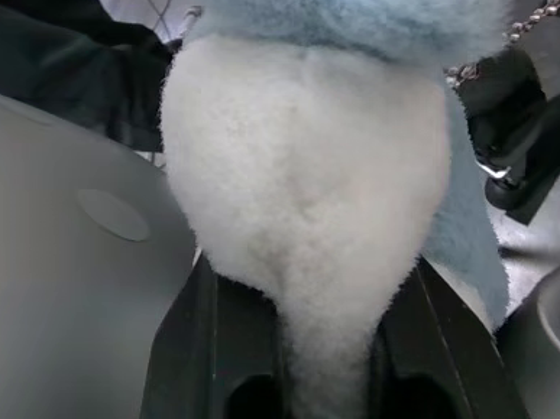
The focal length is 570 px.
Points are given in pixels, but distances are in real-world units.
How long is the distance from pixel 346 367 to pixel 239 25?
0.136 ft

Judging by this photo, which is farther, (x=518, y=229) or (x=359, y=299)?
(x=518, y=229)

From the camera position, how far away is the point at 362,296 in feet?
0.214

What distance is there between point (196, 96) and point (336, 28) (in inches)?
0.69

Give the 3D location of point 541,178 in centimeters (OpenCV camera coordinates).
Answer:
(33.5, -4.1, 75.3)

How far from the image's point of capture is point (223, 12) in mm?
65

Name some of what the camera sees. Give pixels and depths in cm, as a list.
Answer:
- blue-white plush toy (320, 136): 6.2 cm

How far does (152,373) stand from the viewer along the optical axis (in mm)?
62

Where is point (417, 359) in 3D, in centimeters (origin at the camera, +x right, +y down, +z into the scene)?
(1.5, 1.6, 6.3)

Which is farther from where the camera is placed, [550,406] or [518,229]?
[518,229]

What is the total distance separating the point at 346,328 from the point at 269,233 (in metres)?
0.014

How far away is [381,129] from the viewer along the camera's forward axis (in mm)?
64

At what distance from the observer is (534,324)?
226mm

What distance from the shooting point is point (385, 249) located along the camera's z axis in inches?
2.55

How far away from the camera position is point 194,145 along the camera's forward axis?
2.55 inches

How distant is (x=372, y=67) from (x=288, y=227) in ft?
0.066

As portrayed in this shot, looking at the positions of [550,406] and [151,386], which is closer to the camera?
[151,386]

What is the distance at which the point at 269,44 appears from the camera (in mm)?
64
